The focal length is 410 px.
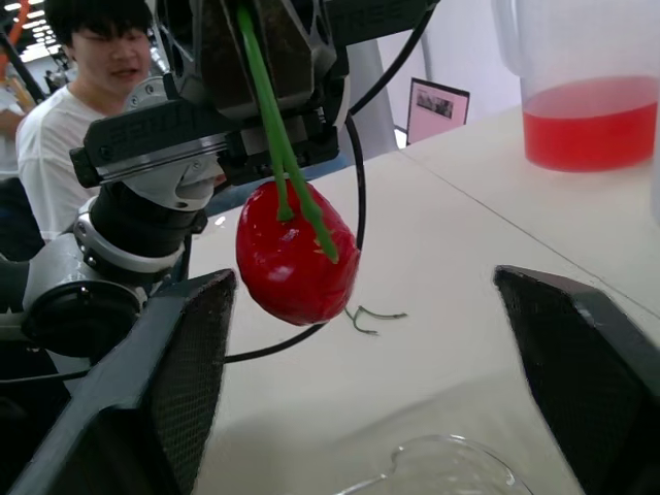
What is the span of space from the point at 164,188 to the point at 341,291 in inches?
5.74

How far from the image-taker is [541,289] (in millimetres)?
80

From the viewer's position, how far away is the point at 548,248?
1.350 ft

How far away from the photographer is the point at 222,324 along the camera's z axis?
0.288ft

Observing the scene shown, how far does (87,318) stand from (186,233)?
76 millimetres

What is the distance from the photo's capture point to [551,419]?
7.8 centimetres

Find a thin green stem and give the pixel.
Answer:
(267,112)

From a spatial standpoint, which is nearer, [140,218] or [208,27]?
[208,27]

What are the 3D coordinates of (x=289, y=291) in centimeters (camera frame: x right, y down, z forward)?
(-0.9, 1.0, 9.2)

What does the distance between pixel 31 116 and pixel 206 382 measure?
1090mm

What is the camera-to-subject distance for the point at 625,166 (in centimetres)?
48.9

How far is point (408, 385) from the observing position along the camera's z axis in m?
0.320

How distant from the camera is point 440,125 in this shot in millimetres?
1023

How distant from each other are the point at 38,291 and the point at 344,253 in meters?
0.228

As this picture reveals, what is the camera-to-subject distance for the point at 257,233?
3.65 inches

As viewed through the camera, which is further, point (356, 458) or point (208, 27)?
point (356, 458)

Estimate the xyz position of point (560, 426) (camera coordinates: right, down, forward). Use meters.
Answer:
(0.043, 0.033, 0.075)

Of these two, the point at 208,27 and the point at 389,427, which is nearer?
the point at 208,27

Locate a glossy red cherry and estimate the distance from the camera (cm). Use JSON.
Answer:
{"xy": [293, 254], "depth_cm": 9.0}
